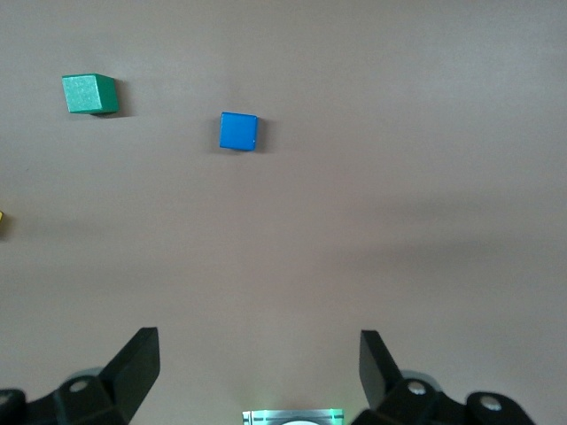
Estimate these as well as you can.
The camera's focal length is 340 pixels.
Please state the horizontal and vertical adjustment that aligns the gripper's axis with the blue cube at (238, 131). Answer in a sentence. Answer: Shift it 52 millimeters to the left and 138 millimeters up.
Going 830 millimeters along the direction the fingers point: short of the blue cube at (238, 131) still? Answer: no
